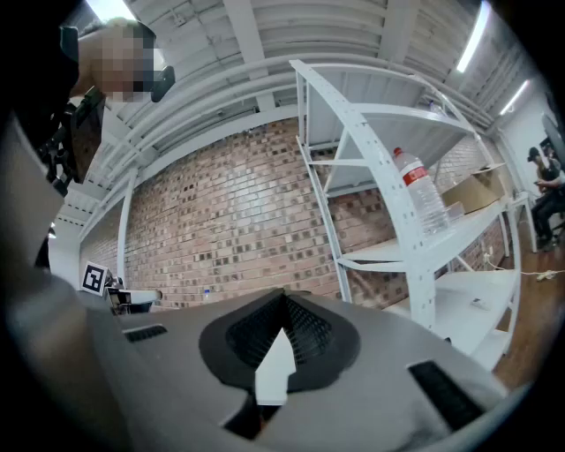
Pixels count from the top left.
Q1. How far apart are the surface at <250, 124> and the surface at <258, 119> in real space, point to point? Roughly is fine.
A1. around 4 inches

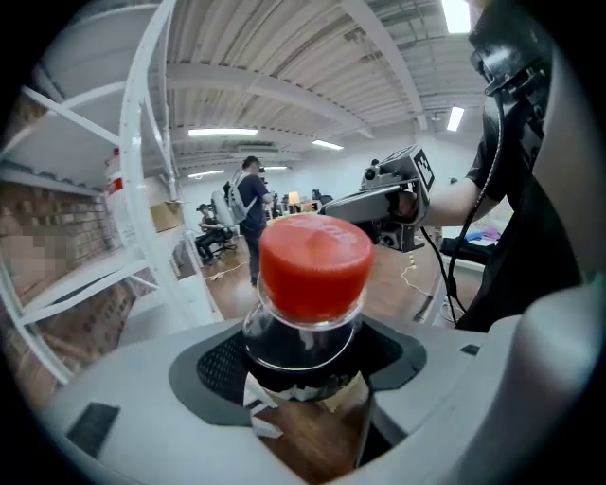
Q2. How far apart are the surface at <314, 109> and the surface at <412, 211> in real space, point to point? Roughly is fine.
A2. around 118 inches

